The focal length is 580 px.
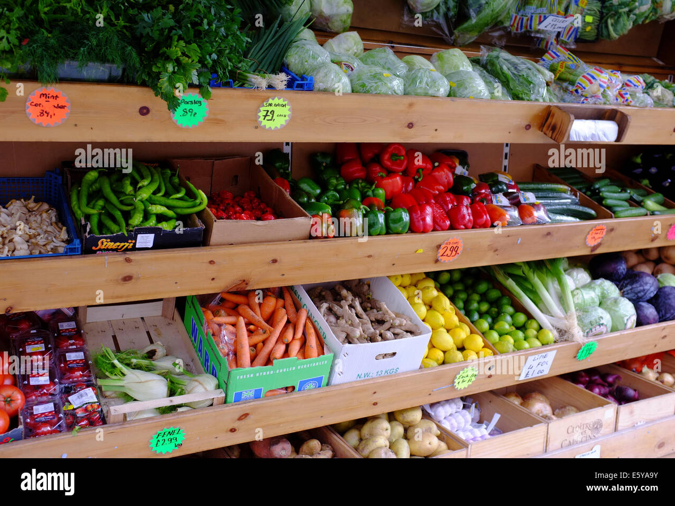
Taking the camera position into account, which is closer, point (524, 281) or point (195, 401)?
point (195, 401)

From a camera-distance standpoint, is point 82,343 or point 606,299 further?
point 606,299

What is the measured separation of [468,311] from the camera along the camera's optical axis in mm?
3121

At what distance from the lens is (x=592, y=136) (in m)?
2.66

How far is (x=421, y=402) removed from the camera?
2641mm

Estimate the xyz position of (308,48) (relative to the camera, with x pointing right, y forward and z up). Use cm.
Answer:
(-12, 233, 81)

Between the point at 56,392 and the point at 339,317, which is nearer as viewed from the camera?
the point at 56,392

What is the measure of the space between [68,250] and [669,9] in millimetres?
3677

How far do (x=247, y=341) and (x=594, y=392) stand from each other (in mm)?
2074

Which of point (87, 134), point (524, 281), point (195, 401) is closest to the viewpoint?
point (87, 134)

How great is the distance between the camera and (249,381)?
7.37ft

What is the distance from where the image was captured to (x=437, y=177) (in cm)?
300

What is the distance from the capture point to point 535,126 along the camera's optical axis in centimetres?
259

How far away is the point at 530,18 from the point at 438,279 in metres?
1.55

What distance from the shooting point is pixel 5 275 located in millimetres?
1823

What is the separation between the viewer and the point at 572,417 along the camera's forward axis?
2.89m

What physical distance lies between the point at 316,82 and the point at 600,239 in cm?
175

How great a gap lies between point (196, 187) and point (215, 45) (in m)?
0.96

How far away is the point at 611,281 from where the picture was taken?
3.53 meters

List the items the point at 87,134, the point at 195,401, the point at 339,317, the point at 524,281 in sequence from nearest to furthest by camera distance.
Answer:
the point at 87,134 < the point at 195,401 < the point at 339,317 < the point at 524,281

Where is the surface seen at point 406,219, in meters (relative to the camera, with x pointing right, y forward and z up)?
(0.30, 2.53, 0.15)

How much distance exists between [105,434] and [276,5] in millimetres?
1765

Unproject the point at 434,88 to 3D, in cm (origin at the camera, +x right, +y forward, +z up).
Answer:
(40, 243, 68)
